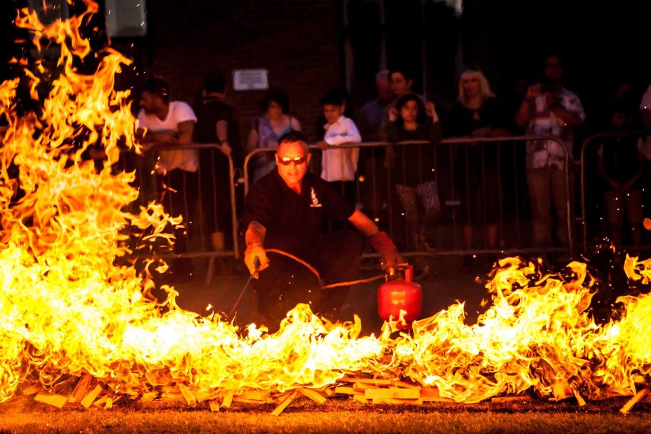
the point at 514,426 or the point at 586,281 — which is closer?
the point at 514,426

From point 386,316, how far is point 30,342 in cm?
372

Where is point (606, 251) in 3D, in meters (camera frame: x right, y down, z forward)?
(2.86, 0.35, 18.12)

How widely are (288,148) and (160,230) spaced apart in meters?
5.15

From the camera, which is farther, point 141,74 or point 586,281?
point 141,74

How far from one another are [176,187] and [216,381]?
807 cm

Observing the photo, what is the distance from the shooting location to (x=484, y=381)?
10.3m

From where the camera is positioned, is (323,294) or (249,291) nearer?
(323,294)

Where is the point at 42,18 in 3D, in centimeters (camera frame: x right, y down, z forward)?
(-381, -267, 2392)

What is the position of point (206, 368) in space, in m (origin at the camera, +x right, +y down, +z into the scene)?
(-0.70, 0.89, 10.45)

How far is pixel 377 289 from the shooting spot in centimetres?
1671

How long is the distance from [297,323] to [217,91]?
320 inches

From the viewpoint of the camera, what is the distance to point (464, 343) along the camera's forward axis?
34.4 feet

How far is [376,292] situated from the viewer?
16392 millimetres

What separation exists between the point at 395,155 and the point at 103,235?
5.58 meters

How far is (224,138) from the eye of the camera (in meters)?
18.4

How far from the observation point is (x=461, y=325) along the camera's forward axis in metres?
10.8

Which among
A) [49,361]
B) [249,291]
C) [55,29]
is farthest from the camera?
[55,29]

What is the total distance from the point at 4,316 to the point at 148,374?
0.98 m

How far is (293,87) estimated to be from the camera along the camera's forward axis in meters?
24.7

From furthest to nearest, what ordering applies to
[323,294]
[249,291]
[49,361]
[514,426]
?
[249,291]
[323,294]
[49,361]
[514,426]

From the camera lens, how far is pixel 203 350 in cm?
1058

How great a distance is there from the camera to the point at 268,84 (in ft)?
81.3
